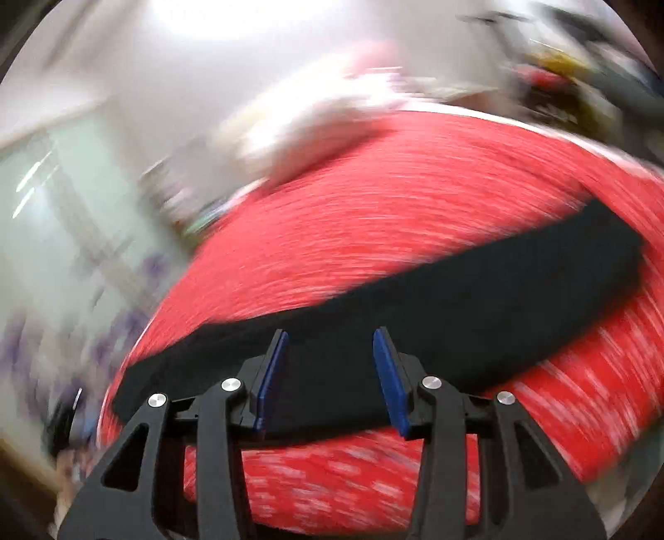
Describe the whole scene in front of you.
I'm facing a bed in a bright room, and the view is blurred and curved by a wide-angle lens. A long black piece of cloth lies across the red and white cover, with pale pillows at the far end. There is a pale, glossy panel with purple floral shapes on the left, and assorted clutter at the upper right.
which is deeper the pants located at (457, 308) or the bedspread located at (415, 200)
bedspread
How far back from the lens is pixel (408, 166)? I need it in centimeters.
57.3
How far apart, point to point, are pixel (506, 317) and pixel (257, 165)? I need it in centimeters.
130.1
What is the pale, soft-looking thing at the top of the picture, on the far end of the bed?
It looks like a pillow, or a small pile of pillows.
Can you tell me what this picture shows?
It shows my two-fingered gripper over a bed with a red patterned cover, with a long piece of black fabric lying across it.
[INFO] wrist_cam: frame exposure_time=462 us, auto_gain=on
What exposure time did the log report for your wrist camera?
462 us
